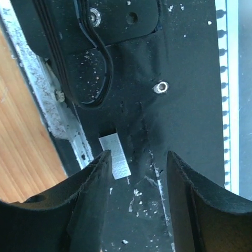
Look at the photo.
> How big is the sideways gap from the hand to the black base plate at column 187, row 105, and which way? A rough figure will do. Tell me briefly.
From here, 33 millimetres to the right.
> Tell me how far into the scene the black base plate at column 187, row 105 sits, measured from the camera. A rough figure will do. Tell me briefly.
Depth: 150 millimetres.
